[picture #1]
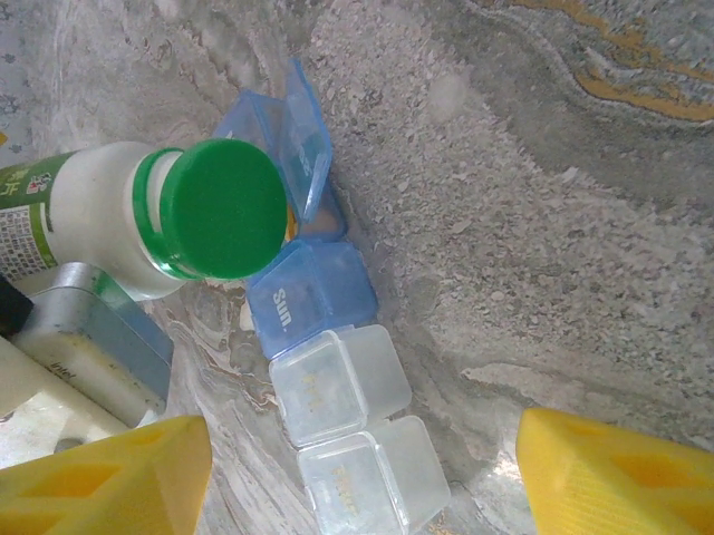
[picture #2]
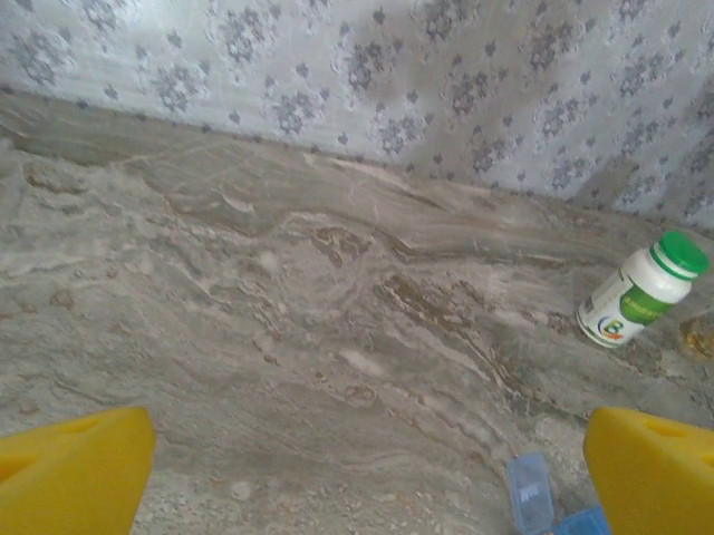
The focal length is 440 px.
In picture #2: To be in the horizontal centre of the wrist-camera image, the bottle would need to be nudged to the left.
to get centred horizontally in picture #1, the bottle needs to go right.
